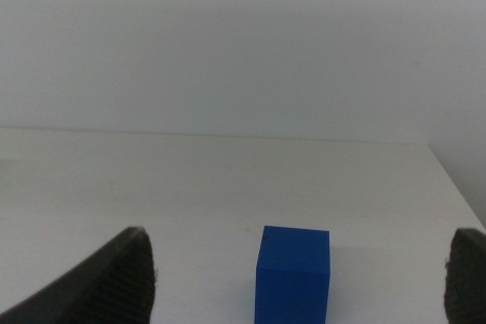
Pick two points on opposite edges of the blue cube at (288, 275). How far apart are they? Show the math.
Real size ≈ 4.9 cm
Endpoints: (256, 274), (330, 277)
Size in pixels = √((330 - 256)² + (277 - 274)²) = 74 px
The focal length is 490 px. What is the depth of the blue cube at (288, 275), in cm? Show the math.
Distance = focal length · real size / size in pixels = 490 · 4.9 / 74 = 32.4 cm
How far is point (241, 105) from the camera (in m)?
0.649
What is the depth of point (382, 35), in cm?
61.0
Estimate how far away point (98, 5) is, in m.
0.600
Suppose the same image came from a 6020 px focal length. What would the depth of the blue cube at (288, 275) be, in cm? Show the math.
Distance = focal length · real size / size in pixels = 6020 · 4.9 / 74 = 398.6 cm
